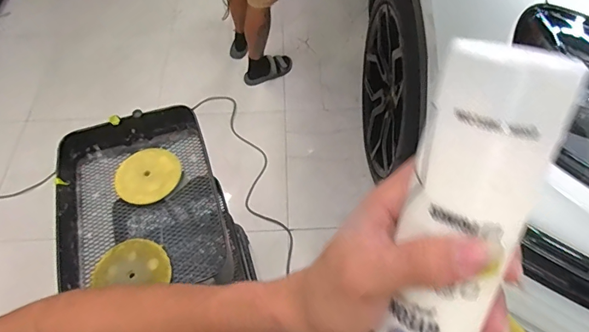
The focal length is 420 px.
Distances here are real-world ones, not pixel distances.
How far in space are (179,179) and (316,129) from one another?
1.021 m

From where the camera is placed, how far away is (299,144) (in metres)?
1.866

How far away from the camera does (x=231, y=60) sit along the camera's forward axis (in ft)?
7.060

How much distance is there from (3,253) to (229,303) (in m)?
1.813

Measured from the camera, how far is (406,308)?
0.717 feet

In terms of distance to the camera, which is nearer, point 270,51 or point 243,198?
point 243,198

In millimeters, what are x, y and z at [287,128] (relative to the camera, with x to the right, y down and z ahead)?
(-32, -173, 1938)

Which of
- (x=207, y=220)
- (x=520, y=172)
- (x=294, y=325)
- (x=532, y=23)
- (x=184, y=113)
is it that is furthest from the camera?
(x=184, y=113)

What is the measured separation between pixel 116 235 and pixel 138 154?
0.197m

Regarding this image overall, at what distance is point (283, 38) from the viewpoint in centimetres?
227.3

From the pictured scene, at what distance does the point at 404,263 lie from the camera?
0.637 feet

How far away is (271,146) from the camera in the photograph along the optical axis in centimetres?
187.7

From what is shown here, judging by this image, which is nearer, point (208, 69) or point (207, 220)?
point (207, 220)

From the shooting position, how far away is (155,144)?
3.415ft

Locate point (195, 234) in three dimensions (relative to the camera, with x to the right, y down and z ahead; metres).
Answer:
(-0.216, 0.149, 0.920)

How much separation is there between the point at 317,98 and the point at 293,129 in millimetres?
192

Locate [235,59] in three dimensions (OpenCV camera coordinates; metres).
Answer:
(-0.303, -0.540, 2.144)

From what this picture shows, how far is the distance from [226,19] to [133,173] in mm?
1524

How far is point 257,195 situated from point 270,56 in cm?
73.4

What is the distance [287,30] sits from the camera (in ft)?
7.564

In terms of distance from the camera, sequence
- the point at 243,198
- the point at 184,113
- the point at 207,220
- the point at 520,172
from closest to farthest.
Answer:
the point at 520,172 → the point at 207,220 → the point at 184,113 → the point at 243,198

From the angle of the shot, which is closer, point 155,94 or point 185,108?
point 185,108

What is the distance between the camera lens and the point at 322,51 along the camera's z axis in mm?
2204
